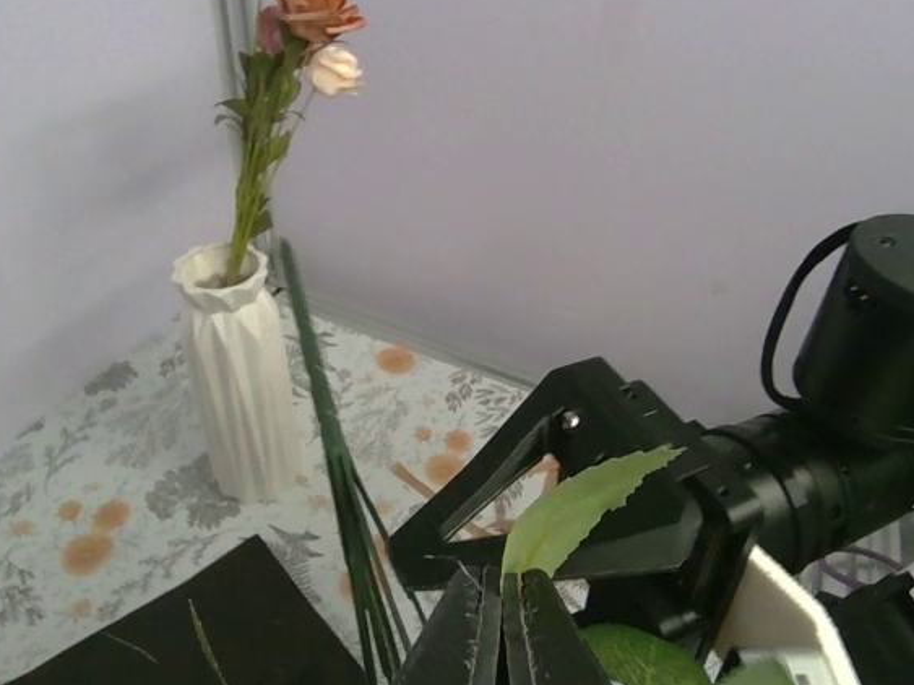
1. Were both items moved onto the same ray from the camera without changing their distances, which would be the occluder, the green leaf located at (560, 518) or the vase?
the green leaf
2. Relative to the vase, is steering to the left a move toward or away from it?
toward
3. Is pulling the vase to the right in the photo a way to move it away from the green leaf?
no
